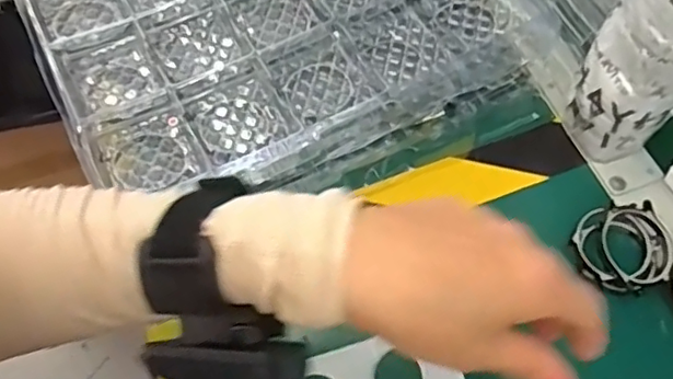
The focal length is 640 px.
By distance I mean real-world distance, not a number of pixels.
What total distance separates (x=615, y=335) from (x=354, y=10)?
0.27 metres

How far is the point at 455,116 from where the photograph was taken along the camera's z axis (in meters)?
0.42

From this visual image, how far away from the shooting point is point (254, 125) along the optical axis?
1.306 ft

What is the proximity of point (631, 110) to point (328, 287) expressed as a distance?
0.24 metres

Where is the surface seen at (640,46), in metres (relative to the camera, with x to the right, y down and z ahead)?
(0.162, -0.076, 0.339)

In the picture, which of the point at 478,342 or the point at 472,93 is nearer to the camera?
the point at 478,342

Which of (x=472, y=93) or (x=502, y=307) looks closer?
(x=502, y=307)

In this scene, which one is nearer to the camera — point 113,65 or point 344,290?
point 344,290

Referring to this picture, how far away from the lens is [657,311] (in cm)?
37.7

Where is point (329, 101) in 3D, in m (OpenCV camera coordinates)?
(-0.004, -0.056, 0.403)

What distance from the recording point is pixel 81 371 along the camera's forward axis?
1091 mm

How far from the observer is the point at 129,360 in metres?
1.11

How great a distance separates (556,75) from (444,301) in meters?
0.27

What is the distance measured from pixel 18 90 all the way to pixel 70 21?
0.34 metres

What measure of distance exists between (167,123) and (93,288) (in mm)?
163

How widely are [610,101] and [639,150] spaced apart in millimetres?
70

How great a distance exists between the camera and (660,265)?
1.245 feet

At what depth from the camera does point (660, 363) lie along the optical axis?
1.232 ft

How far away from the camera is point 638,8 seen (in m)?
0.33

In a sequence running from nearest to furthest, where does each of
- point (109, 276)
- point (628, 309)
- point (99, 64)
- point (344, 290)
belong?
point (344, 290) < point (109, 276) < point (628, 309) < point (99, 64)

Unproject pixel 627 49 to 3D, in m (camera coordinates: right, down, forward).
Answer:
(0.161, -0.077, 0.351)

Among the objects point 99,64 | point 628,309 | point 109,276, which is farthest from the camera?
point 99,64

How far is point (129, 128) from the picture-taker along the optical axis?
15.55 inches
